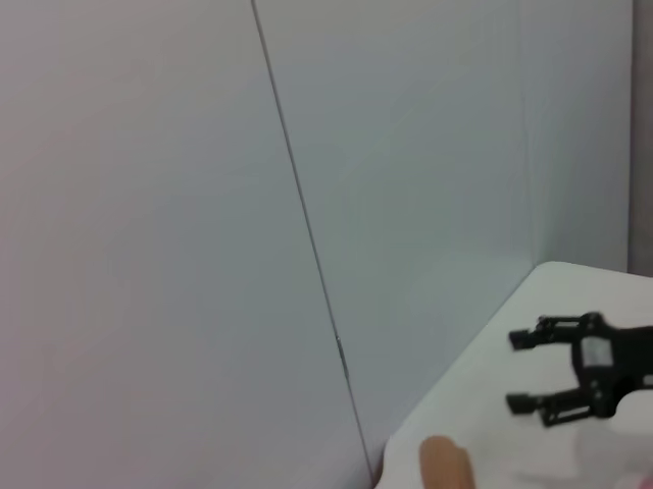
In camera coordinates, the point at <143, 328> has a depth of 15.6 in.
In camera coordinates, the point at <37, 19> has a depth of 12.4 in.
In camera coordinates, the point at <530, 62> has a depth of 28.5 in.
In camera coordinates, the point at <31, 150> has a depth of 12.7 in.
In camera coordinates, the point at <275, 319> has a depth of 19.1 in.
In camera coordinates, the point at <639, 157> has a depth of 42.0 in.
